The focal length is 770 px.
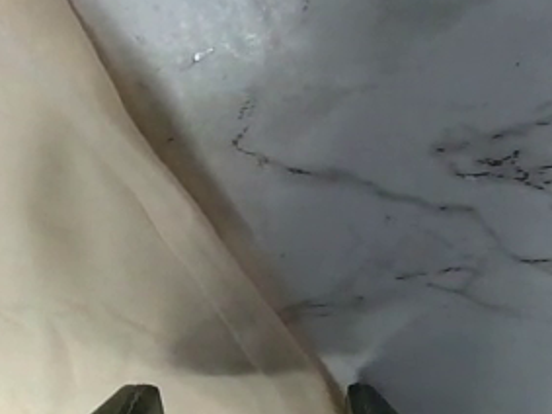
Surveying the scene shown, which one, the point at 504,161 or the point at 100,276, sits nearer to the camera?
the point at 504,161

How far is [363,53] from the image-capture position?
107 mm

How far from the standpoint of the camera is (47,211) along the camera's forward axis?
14.3cm

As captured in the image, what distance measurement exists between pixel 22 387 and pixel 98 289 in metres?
0.048

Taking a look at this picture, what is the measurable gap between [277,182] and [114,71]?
0.031 metres

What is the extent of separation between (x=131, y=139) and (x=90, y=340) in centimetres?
5.5

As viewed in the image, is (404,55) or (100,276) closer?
(404,55)

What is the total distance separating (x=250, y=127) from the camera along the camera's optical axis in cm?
12.0

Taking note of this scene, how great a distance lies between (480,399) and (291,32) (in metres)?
0.073

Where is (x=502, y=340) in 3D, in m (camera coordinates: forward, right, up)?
(0.126, 0.038, -0.022)

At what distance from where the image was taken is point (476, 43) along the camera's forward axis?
0.101 metres

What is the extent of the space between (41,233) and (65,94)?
0.107 ft

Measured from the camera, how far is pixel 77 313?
0.517 feet

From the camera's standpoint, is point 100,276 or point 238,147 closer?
point 238,147

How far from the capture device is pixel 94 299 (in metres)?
0.153

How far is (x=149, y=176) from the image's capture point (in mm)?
130

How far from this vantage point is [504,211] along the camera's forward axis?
113mm

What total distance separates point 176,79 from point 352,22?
0.097ft

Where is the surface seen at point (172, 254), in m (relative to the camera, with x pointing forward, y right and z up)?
(0.139, -0.019, -0.009)

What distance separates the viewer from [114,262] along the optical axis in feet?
0.477

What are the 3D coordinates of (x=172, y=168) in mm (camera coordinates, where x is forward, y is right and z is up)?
(130, -17, 6)
